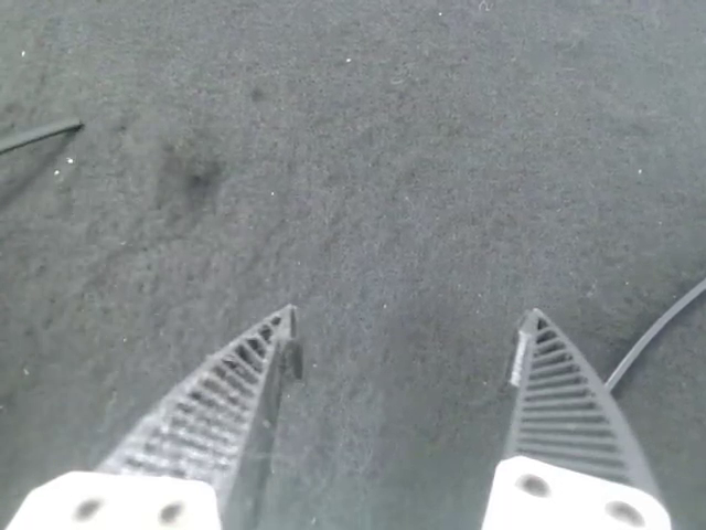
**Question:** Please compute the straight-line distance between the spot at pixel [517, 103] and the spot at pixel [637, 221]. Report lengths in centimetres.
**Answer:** 6.3

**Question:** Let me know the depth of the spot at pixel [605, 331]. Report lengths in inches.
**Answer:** 6.6

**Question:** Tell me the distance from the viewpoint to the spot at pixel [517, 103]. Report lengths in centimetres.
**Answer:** 20.0

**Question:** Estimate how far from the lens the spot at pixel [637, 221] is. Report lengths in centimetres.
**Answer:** 18.1

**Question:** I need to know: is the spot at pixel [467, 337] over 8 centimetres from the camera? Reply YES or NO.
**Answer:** YES

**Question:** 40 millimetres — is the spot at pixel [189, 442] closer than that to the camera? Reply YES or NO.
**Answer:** NO

